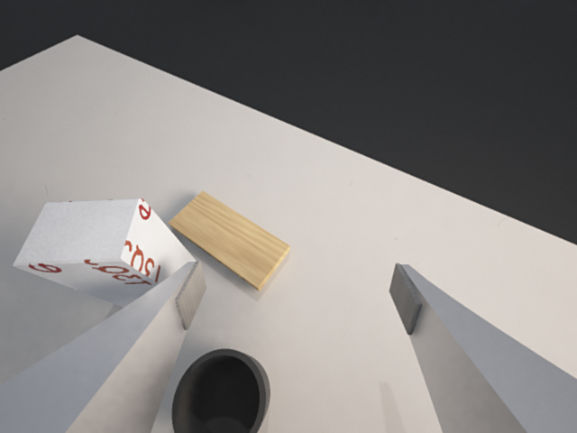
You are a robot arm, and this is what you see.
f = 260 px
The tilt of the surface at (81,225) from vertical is 90 deg.
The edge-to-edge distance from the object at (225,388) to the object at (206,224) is 0.032 m.
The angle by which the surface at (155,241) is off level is 90 deg.
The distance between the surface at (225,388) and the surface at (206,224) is 0.090 m.
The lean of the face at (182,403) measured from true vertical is 2 deg.
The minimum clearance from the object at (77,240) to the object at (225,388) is 0.032 m.
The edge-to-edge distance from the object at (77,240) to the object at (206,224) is 0.008 m.
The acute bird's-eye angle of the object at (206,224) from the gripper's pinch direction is 33 deg.
